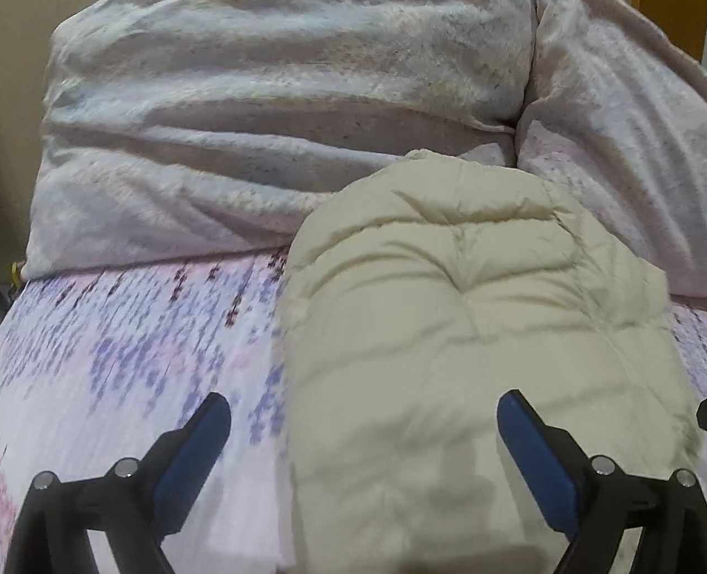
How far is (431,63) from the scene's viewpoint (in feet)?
0.793

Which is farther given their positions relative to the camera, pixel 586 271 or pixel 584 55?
pixel 584 55

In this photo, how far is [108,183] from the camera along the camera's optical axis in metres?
0.272

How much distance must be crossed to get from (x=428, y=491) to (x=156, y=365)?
22.5 cm

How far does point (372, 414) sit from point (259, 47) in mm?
296

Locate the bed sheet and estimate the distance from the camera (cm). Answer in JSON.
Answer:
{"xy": [106, 385], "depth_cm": 21.6}

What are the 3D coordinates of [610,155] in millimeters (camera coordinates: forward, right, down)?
(256, 258, -138)

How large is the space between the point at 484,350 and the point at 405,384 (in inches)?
1.56

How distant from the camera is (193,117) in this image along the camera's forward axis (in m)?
0.260

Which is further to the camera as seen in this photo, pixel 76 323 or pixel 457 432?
pixel 76 323

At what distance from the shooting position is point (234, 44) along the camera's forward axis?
0.769 feet

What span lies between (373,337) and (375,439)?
4.8cm

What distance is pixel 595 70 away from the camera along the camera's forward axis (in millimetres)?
229

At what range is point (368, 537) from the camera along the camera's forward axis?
10.8 centimetres

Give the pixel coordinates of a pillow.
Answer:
(644, 153)

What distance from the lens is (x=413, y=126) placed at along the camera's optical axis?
11.25 inches

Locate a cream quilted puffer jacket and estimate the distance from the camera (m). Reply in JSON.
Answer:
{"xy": [477, 352], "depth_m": 0.144}

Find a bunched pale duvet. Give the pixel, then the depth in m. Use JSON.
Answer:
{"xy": [278, 108], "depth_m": 0.260}

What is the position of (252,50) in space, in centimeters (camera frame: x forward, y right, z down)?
(23.8, -9.0, -21.0)

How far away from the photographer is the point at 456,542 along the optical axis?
9.6cm
